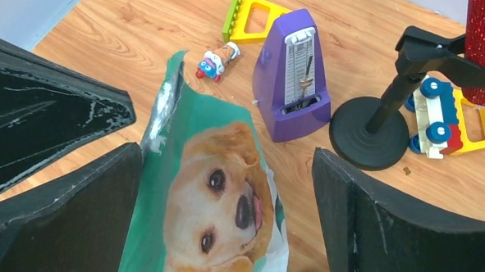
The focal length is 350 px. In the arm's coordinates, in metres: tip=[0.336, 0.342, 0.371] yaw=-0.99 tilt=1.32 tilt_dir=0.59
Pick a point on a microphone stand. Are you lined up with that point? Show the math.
Microphone stand: pixel (369, 133)
Where the gripper would land if lowered straight down: (258, 236)
Error right in the picture ≈ 0.160 m
Error up in the picture ≈ 0.133 m
Picture right, in the arm's axes = (cos(yaw), sin(yaw)) = (cos(-0.99), sin(-0.99)) = (0.549, -0.836)
Picture up, in the arm's axes = (-sin(yaw), cos(yaw)) = (0.836, 0.549)
Move = error right × picture right + error up × picture up = 0.160 × (0.549, -0.836) + 0.133 × (0.836, 0.549) = (0.199, -0.061) m
New position = tip + move = (0.336, 0.342) + (0.199, -0.061) = (0.535, 0.281) m
Distance to move = √(0.199² + (-0.061)²) = 0.208 m
Lined up (within 0.02 m)? 0.208 ≥ 0.02, so no
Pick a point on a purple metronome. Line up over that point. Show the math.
Purple metronome: pixel (290, 89)
Where the gripper would land if lowered straight down: (258, 236)
Error right in the picture ≈ 0.048 m
Error up in the picture ≈ 0.161 m
Picture right, in the arm's axes = (cos(yaw), sin(yaw)) = (cos(-0.99), sin(-0.99)) = (0.549, -0.836)
Picture up, in the arm's axes = (-sin(yaw), cos(yaw)) = (0.836, 0.549)
Move = error right × picture right + error up × picture up = 0.048 × (0.549, -0.836) + 0.161 × (0.836, 0.549) = (0.161, 0.048) m
New position = tip + move = (0.336, 0.342) + (0.161, 0.048) = (0.497, 0.390) m
Distance to move = √(0.161² + 0.048²) = 0.168 m
Lined up before the move (within 0.02 m)? 0.168 ≥ 0.02, so no
